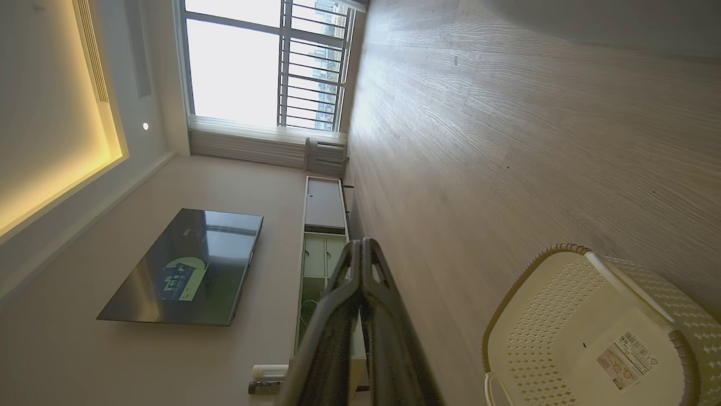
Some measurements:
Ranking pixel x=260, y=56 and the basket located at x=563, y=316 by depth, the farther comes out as pixel x=260, y=56.
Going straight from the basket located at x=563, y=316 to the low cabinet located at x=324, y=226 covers 1.78 metres.
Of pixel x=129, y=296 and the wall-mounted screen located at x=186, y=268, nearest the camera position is pixel x=129, y=296.
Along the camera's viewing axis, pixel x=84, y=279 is 1.85 metres out.
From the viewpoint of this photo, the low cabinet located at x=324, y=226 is 2.12 metres away.
